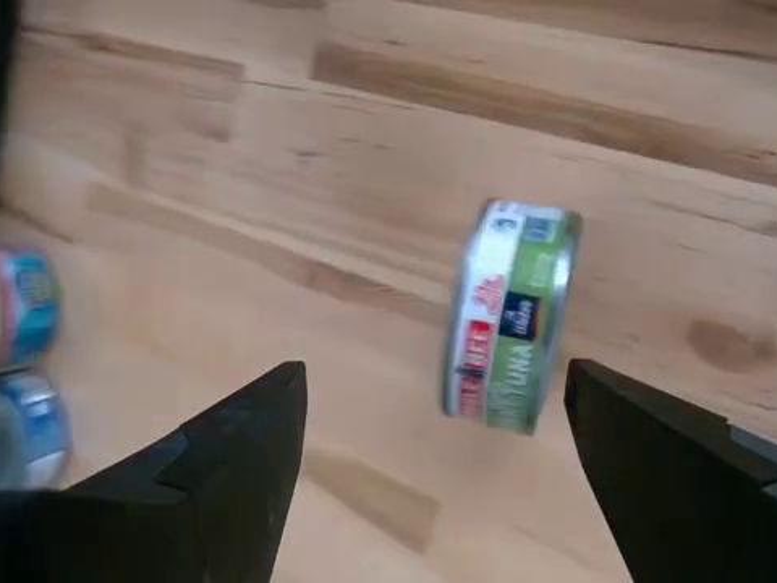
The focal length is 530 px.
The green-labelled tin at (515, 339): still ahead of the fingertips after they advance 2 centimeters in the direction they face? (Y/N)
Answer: Y
